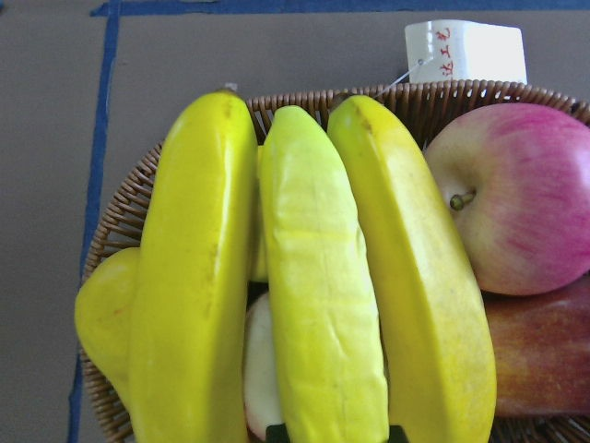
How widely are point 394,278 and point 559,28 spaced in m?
0.196

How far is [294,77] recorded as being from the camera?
0.266 m

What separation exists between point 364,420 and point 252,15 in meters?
0.243

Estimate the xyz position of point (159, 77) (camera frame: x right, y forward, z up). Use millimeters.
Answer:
(-89, 279, 93)

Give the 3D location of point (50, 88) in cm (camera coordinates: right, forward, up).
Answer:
(-16.8, 29.1, 9.0)

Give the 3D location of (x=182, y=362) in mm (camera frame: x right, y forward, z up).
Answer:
(-39, 147, -49)

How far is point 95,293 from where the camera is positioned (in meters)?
0.190

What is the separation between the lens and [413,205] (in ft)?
0.512

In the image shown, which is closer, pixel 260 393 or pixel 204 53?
pixel 260 393

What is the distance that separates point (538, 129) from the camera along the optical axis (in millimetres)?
163

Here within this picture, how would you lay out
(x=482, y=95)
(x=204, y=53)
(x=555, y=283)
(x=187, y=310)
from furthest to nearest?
(x=204, y=53) → (x=482, y=95) → (x=555, y=283) → (x=187, y=310)

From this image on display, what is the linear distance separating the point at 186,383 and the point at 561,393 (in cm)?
14.9

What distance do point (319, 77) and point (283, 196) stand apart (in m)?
0.141

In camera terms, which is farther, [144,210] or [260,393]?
[144,210]

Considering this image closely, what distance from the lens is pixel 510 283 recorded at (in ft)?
0.555

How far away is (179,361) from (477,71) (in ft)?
0.681

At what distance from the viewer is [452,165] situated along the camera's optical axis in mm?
180

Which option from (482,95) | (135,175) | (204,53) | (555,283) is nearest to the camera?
(555,283)

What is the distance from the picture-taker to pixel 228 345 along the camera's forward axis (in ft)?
0.506

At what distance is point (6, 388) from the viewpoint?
0.284 metres

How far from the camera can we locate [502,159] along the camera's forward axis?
0.163m

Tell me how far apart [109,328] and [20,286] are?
0.485 ft

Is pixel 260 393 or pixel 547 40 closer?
pixel 260 393
